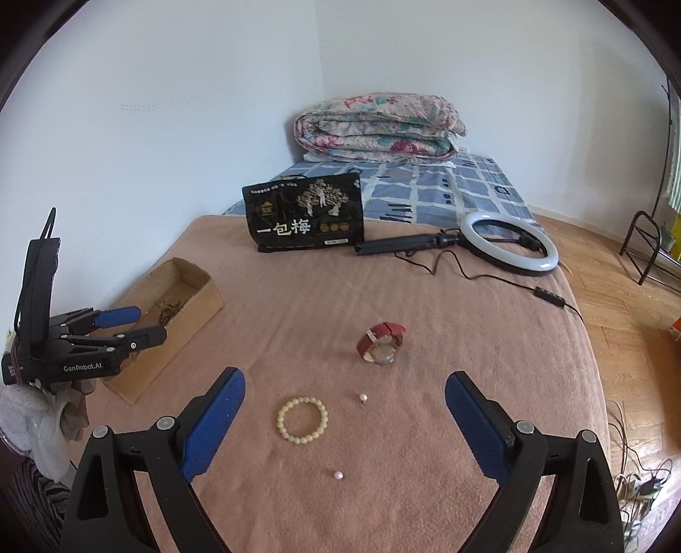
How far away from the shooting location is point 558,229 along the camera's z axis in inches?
46.13

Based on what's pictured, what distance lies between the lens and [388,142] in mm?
975

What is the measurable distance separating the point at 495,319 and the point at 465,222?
273mm

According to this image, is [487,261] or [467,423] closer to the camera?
[467,423]

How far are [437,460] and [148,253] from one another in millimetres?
755

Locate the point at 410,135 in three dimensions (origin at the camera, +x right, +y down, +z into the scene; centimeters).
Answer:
(28.9, -67.5, 93.3)

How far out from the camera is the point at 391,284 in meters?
0.44

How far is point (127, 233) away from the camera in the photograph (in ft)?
1.55

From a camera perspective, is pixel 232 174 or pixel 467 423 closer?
pixel 467 423

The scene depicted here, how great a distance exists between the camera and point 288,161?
1.11 meters

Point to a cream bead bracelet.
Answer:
(302, 419)

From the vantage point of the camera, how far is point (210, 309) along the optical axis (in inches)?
15.85

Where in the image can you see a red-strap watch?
[381,345]

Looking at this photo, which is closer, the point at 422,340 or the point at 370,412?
the point at 370,412

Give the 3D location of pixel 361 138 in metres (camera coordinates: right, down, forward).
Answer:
(0.085, -0.681, 0.992)

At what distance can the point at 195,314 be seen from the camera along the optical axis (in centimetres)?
37.1

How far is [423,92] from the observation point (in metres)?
1.09

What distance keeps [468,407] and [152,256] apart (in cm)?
75.1

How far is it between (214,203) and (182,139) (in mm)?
252
